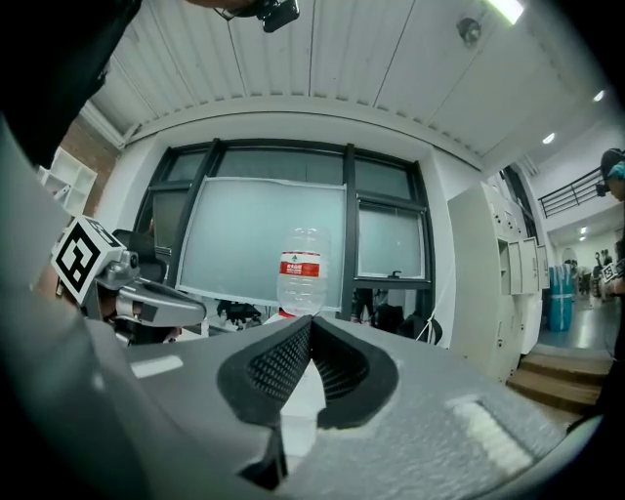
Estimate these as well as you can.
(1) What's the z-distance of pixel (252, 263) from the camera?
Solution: 1.26 meters.
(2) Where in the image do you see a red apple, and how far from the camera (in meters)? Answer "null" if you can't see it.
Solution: null
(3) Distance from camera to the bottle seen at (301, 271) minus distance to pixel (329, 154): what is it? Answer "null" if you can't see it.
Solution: -1.01 meters.
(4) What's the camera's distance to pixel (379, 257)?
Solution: 1.32 meters.
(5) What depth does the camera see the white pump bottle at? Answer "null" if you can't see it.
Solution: null
